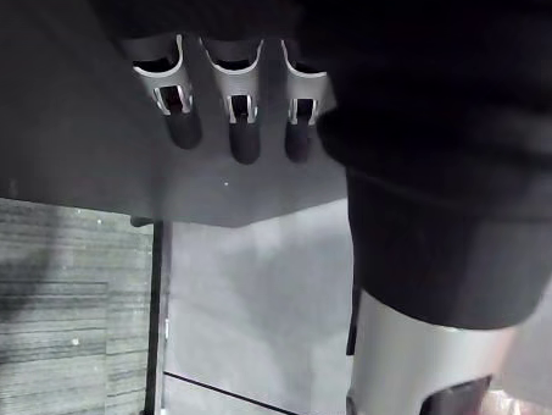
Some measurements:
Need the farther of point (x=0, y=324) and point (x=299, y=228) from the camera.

point (x=0, y=324)

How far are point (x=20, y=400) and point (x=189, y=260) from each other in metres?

0.324 m

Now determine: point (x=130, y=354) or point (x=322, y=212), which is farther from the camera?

point (x=130, y=354)

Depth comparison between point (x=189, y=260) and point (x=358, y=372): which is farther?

point (x=189, y=260)

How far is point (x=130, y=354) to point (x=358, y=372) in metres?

0.723 m

